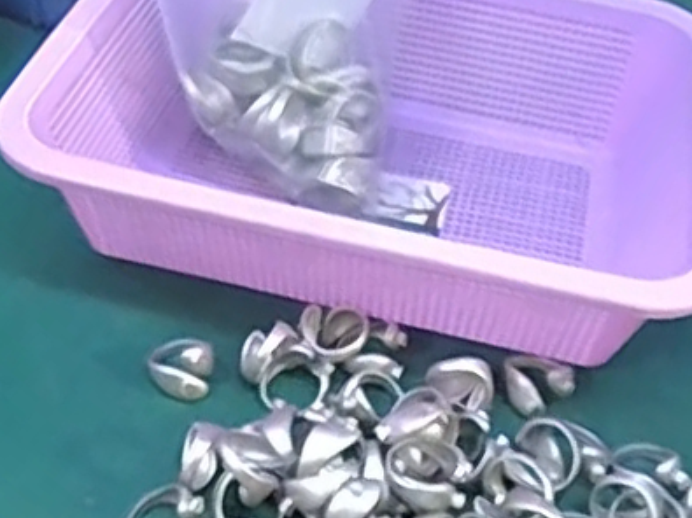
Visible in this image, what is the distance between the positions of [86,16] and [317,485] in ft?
0.711

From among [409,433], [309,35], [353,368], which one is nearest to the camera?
[409,433]

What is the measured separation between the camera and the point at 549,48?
1.501 feet

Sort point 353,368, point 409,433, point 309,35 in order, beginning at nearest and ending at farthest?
point 409,433 < point 353,368 < point 309,35

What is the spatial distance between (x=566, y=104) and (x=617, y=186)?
46 millimetres

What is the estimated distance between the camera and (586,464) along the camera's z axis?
1.126 feet

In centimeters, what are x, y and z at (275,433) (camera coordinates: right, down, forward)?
(-2.3, 5.8, 33.6)

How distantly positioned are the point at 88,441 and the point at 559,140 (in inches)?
10.25

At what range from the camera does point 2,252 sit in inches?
16.53

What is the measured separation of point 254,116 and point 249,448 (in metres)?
0.147

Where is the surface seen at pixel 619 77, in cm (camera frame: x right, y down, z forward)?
(12.6, -8.4, 46.2)

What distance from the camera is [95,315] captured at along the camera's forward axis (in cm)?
39.7

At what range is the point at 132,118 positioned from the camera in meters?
0.437

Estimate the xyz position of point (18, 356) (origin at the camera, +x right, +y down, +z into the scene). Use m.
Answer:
(-0.123, 0.036, 0.378)

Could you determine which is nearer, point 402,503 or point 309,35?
point 402,503

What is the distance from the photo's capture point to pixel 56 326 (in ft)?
1.280

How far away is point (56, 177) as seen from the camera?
355 millimetres

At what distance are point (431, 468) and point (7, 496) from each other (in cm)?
14.2

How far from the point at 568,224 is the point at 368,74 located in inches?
4.40

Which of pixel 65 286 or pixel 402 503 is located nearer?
pixel 402 503

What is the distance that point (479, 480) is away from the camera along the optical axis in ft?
1.110

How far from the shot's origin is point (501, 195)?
459 millimetres
